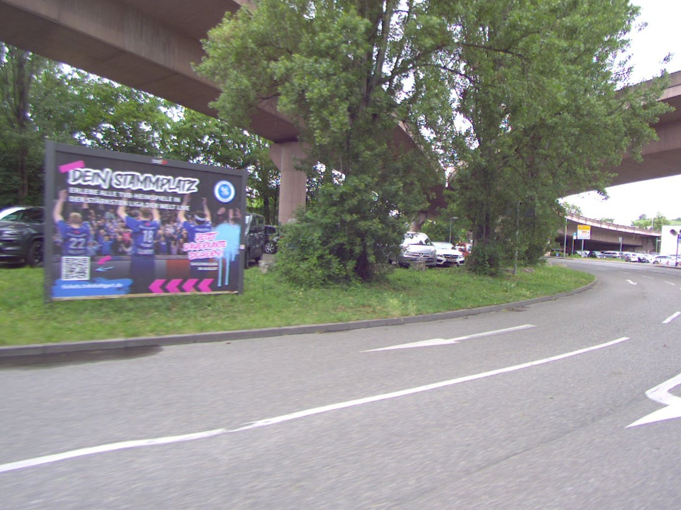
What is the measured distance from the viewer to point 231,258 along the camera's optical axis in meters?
10.1

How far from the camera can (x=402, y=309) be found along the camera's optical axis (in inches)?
398

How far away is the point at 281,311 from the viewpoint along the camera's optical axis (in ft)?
29.6

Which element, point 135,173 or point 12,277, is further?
point 12,277

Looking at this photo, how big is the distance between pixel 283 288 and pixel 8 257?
23.1 feet

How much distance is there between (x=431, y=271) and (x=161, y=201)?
38.5 ft

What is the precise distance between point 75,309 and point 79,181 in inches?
88.5

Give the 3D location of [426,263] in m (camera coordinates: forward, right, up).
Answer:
(20.91, 4.08, -0.38)

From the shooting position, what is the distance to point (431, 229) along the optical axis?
50.7m

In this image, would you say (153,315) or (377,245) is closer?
(153,315)

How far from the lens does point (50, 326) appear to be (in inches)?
267

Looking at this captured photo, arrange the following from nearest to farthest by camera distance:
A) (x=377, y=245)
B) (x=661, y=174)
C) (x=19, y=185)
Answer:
(x=377, y=245) < (x=19, y=185) < (x=661, y=174)

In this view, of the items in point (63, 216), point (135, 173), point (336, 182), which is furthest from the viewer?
point (336, 182)

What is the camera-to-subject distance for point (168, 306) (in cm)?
901

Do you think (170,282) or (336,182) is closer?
(170,282)

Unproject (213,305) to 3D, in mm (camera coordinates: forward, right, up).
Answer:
(9351, -2651, -1019)

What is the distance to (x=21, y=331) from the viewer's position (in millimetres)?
6518

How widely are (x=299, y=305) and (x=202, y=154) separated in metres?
31.8

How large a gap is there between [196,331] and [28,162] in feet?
90.3

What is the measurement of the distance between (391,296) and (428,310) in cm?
118

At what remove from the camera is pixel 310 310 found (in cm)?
928

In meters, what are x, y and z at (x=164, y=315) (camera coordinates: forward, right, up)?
(8.44, -3.33, -1.10)

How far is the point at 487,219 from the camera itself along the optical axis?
19716 mm
